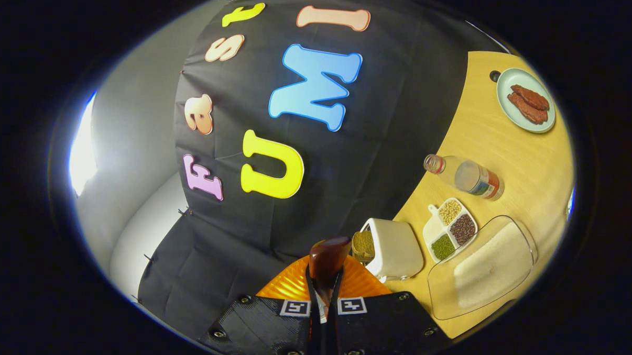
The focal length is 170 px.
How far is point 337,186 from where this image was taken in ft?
2.308

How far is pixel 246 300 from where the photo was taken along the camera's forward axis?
0.057 meters

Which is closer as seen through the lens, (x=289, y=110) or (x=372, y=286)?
(x=372, y=286)

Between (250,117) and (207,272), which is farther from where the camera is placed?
(207,272)

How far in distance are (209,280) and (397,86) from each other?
1.656m

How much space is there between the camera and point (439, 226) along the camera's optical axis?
355 millimetres

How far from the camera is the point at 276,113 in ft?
2.002

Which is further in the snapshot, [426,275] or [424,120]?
[424,120]

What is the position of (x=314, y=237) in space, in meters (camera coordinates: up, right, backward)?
(-0.362, -0.012, -0.850)

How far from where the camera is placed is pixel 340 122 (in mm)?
575

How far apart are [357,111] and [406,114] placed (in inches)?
7.02

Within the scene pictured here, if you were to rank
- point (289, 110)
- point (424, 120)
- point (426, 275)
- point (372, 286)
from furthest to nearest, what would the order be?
point (289, 110), point (424, 120), point (426, 275), point (372, 286)

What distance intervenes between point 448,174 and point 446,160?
0.025 metres

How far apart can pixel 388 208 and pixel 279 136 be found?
58.8 centimetres

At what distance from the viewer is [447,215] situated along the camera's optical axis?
1.103 ft

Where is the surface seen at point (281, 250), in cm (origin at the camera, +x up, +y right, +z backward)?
(-50.1, -21.5, -92.3)

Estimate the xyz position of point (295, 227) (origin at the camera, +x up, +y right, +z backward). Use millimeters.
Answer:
(-299, -108, -853)

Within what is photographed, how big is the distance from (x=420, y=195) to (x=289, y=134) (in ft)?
1.840

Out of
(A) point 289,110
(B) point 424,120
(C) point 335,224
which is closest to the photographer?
(B) point 424,120

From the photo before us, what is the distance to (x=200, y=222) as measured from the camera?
0.923 m

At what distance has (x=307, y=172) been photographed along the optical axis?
0.706 metres

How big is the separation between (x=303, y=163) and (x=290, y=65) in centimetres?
45.7

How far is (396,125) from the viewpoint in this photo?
1.725ft
